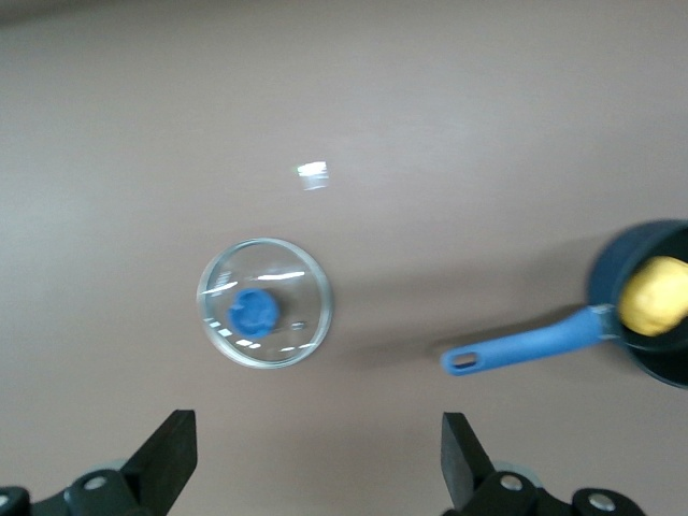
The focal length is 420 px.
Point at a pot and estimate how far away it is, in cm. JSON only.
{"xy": [604, 274], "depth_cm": 44.4}
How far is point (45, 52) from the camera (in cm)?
53.3
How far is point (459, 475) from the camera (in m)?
0.125
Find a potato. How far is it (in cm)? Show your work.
Pixel: (655, 298)
Opposite edges: (653, 258), (653, 337)
Size in pixels = 337 − 258 = 79 px
Actual size ≈ 8.8 cm
Distance = focal length × actual size ÷ size in pixels = 420 × 8.8 ÷ 79 = 46.8 cm
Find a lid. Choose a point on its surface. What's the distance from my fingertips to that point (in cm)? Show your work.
Where the fingertips would meet: pixel (321, 420), depth ≈ 16.4 cm
Lid: pixel (266, 304), depth ≈ 48.9 cm
Forward = object depth − fingertip depth = 48.9 − 16.4 = 32.5 cm
Right of the fingertips ≈ -8.5 cm
Down from the fingertips ≈ -1.3 cm
Distance = √(forward² + right² + down²) = √(32.5² + (-8.5)² + (-1.3)²) = 33.6 cm
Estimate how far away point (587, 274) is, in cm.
48.3
